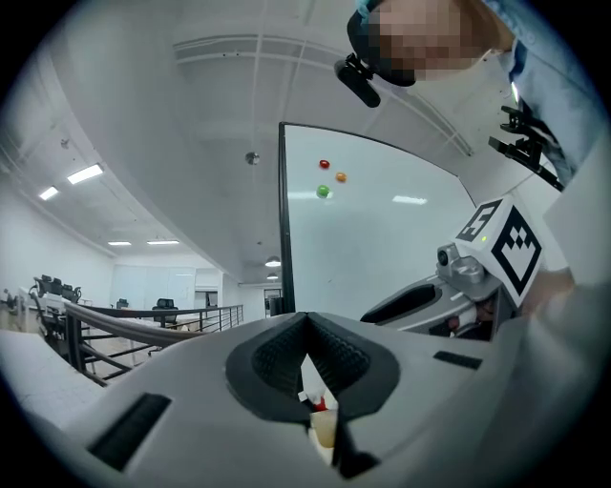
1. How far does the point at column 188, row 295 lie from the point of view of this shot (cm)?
374.5 cm.
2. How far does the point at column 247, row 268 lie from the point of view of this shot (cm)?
479.3 cm.
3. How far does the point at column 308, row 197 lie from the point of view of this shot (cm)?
31.1 cm.
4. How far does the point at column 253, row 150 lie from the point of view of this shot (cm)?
215.5 cm.
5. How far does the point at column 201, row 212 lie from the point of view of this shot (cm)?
227.5 cm.
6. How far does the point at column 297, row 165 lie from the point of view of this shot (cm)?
34.6 cm.
